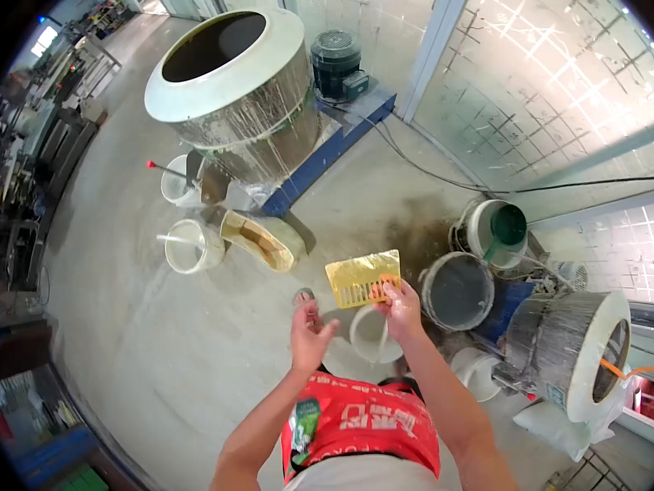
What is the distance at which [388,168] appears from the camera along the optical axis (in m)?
1.33

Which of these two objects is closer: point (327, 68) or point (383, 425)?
point (383, 425)

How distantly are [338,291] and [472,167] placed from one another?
1283 millimetres

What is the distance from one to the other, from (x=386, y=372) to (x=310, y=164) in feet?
3.56

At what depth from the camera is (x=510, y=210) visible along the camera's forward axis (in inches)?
39.20

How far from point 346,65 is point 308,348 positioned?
1104 millimetres

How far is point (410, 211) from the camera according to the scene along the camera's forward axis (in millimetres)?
1320

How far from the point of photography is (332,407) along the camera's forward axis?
507 millimetres

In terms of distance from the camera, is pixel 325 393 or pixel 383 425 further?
pixel 325 393

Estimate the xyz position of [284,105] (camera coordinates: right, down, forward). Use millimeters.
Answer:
(-118, -378, 595)

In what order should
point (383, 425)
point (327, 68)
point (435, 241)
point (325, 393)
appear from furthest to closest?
1. point (435, 241)
2. point (327, 68)
3. point (325, 393)
4. point (383, 425)

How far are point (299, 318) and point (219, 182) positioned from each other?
72.3cm

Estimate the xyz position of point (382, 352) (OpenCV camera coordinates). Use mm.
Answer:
(198, 383, 833)

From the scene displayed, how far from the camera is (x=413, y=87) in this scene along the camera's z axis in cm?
108.7

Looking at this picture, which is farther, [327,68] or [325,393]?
[327,68]

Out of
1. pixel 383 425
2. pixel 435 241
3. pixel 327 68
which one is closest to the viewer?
pixel 383 425

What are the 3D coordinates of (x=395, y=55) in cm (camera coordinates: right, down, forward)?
(32.1, -96.6, 95.7)

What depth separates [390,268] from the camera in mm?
510

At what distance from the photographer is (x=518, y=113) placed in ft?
2.35

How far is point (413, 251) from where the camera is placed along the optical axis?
4.263 feet

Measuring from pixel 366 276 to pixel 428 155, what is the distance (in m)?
1.15

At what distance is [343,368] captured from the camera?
48.07 inches

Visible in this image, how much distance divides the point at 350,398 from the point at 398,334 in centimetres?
25.6
